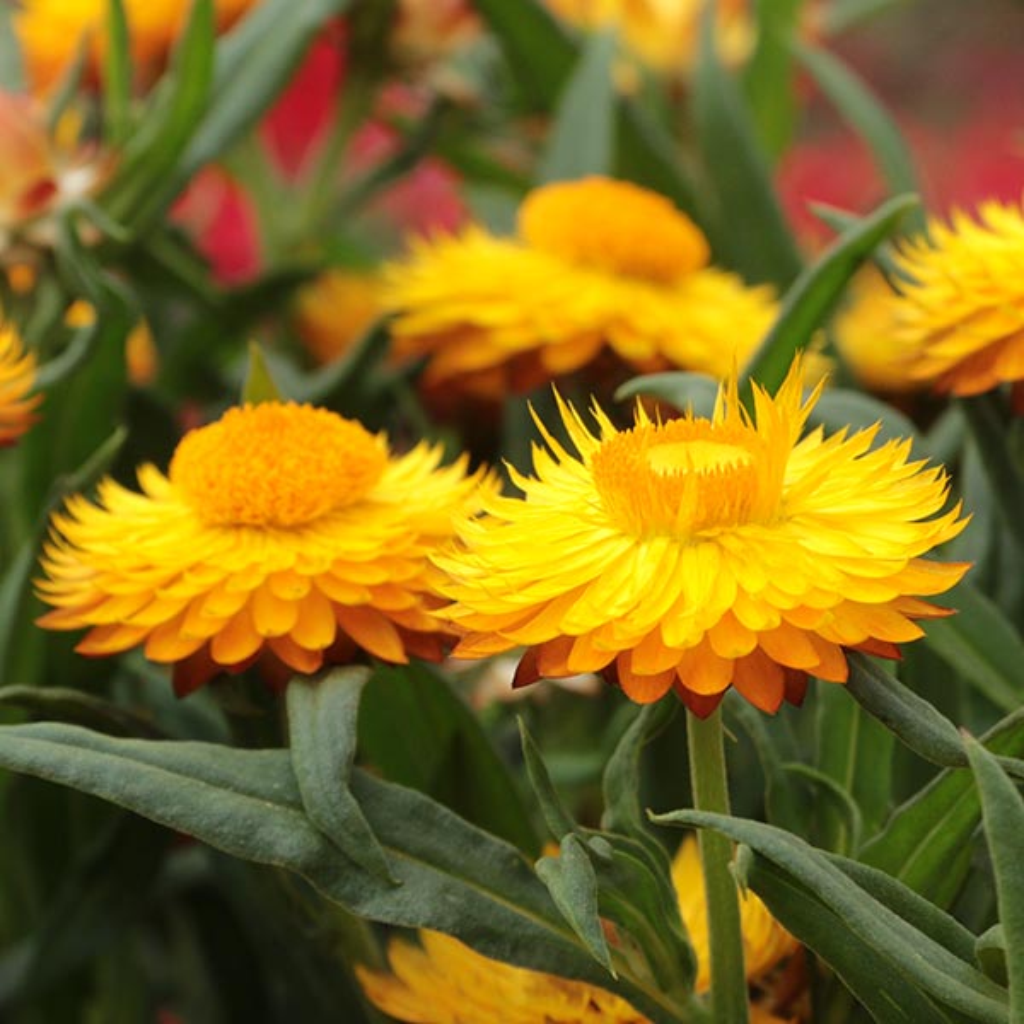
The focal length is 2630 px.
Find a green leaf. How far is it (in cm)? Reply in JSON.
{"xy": [862, 917], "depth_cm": 22.7}
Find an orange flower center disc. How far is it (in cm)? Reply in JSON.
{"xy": [275, 465], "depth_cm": 27.4}
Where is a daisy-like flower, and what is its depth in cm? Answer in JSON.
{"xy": [704, 553], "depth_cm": 23.7}
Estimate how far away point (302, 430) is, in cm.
27.6
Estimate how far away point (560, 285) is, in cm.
36.5
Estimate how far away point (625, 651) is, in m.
0.231
